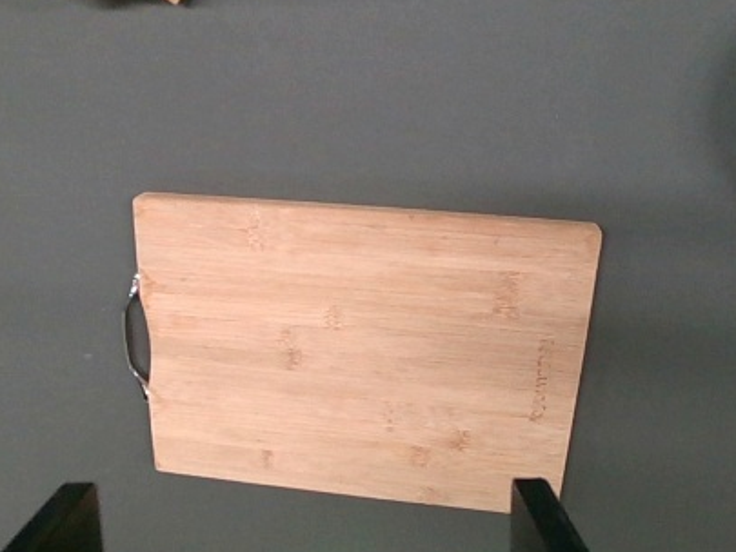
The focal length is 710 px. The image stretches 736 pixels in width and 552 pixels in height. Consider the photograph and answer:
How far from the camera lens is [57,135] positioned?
508 millimetres

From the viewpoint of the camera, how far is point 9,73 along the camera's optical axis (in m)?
0.496

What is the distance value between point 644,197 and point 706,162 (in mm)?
44

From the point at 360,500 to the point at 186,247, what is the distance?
9.97 inches

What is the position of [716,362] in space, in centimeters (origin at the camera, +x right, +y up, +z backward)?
(25.0, -6.2, -51.0)

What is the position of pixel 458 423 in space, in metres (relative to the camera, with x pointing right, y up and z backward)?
(0.068, -0.112, -0.537)

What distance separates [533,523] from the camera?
0.132 m

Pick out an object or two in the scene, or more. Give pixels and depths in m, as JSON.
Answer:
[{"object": "cutting board", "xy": [366, 351], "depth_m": 0.526}]

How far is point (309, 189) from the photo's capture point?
500 millimetres

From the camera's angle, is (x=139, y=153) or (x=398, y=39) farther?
(x=139, y=153)

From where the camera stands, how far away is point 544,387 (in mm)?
518

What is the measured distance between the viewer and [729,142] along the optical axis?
17.96 inches

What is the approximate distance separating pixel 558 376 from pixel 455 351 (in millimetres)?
77

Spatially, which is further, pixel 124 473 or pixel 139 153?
pixel 124 473

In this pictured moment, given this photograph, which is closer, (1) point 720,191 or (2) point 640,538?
(1) point 720,191

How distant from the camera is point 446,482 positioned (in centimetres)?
55.7

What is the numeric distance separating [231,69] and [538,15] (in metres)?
0.205

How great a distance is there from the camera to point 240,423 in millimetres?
564
